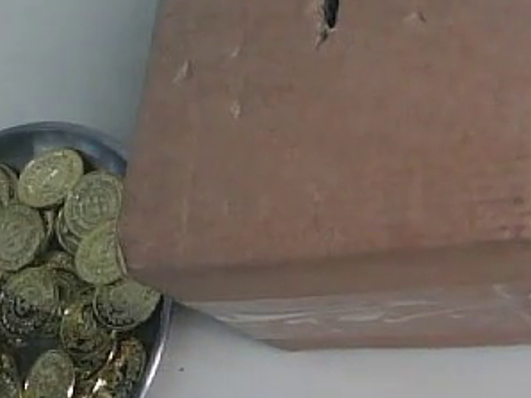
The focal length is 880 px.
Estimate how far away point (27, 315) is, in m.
0.410
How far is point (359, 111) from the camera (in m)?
0.255
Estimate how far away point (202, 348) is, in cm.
38.2
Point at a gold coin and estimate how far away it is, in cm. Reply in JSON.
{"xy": [47, 179], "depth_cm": 42.9}
